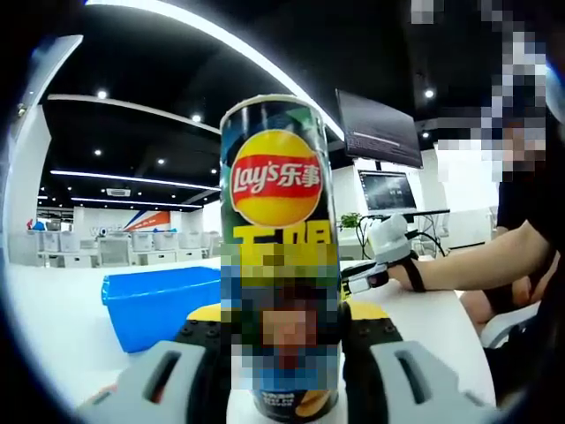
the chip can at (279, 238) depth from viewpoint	8 cm.
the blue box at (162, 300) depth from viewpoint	16 cm.
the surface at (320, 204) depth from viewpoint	8 cm.
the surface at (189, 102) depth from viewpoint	217 cm.
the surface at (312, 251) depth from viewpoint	8 cm.
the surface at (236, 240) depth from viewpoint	8 cm.
